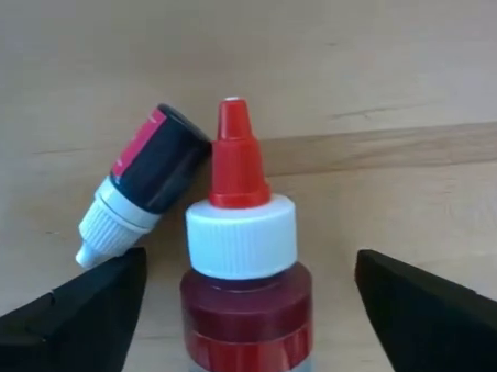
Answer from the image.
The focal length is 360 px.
To avoid the small dropper bottle at (146, 175), the gripper should sidestep right.
To place the small dropper bottle at (146, 175) at the red dye bottle at (245, 296), the robot would have to move it horizontally to the right in the image.
In image terms, the vertical direction the red dye bottle at (245, 296) must move to reach the small dropper bottle at (146, 175) is up.
